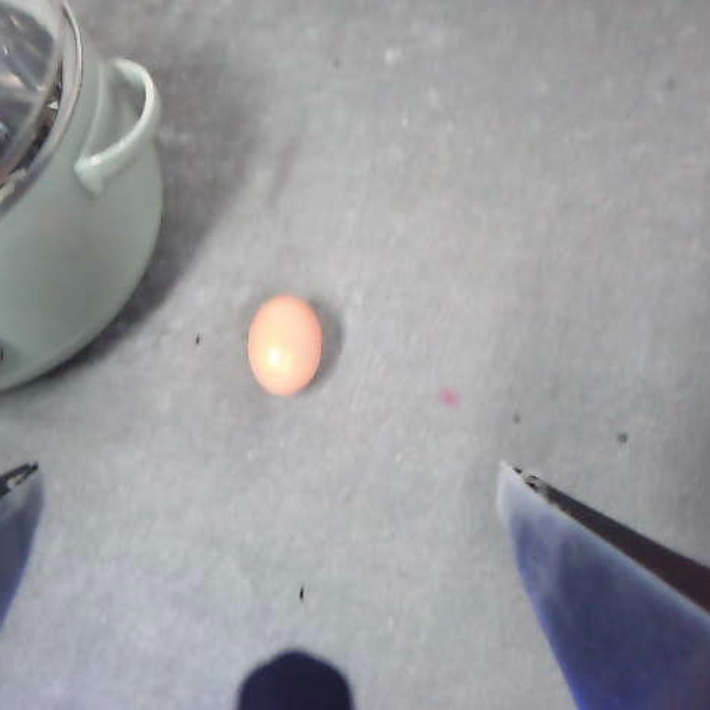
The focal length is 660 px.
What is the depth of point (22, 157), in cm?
32.0
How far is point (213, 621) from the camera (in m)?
0.349
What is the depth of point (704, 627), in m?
0.080
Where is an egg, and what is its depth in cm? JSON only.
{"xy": [284, 343], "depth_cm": 36.8}
